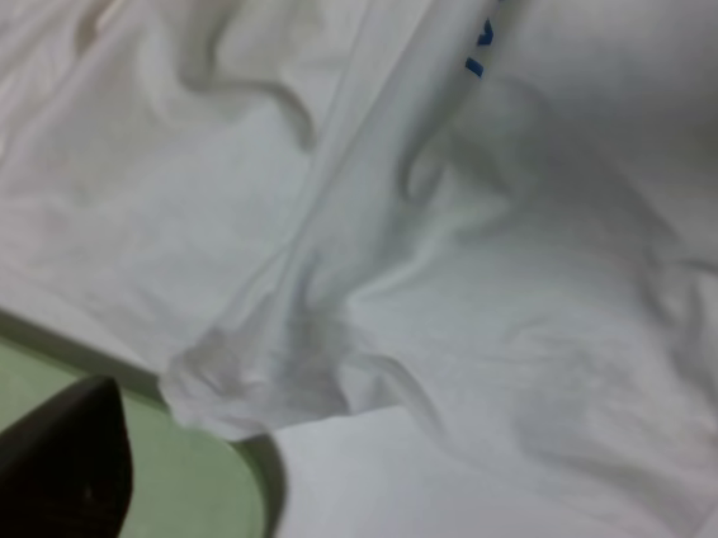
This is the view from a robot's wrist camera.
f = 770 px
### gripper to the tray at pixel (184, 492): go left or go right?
left

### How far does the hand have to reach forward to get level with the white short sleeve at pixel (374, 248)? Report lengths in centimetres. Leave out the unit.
15

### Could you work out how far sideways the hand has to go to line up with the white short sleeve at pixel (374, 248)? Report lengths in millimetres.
left by 13

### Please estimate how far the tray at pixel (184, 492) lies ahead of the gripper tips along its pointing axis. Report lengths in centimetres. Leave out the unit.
14

